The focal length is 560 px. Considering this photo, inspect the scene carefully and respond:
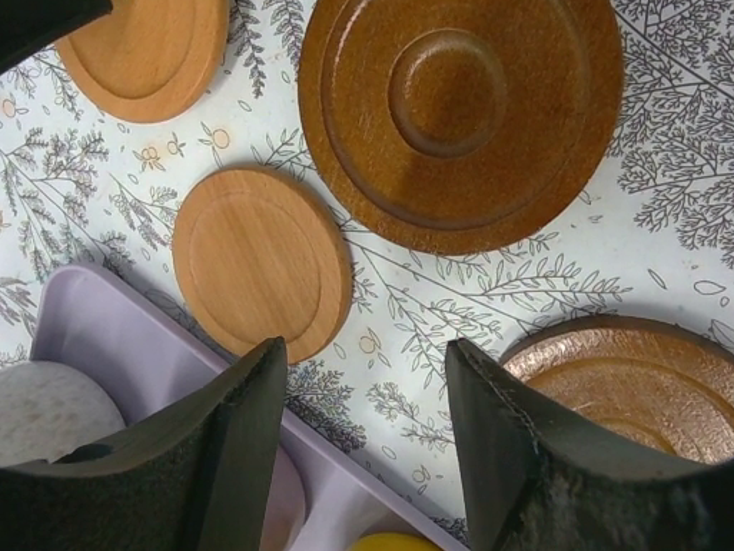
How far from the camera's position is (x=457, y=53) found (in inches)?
7.13

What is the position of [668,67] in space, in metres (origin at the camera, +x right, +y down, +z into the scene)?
(0.090, -0.062, 0.165)

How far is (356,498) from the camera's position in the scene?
26.1 centimetres

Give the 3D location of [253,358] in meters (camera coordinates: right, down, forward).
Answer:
(-0.025, 0.019, 0.125)

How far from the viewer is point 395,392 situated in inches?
9.43

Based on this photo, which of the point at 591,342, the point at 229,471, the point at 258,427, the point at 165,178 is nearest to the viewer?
the point at 229,471

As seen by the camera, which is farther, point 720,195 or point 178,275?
point 178,275

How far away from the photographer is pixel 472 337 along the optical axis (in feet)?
0.713

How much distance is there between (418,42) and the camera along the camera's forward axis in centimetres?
18.5

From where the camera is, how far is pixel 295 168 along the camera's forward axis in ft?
0.748

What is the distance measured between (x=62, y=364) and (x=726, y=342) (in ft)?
1.080

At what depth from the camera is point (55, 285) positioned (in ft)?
0.960

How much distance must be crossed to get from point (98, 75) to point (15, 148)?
0.097 metres

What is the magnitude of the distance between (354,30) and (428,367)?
13.0cm

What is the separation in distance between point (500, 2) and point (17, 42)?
0.154 meters

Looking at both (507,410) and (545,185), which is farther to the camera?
(545,185)

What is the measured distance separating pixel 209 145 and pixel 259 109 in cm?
3.1

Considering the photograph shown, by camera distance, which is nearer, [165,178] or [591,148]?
[591,148]

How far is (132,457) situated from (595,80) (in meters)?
0.159

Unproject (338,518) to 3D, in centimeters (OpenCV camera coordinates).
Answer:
(-1.4, 11.9, 27.1)

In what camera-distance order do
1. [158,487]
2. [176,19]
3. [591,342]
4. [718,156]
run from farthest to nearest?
[176,19] > [591,342] > [718,156] > [158,487]

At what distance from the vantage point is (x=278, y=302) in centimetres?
24.4

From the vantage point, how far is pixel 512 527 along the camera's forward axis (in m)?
0.083
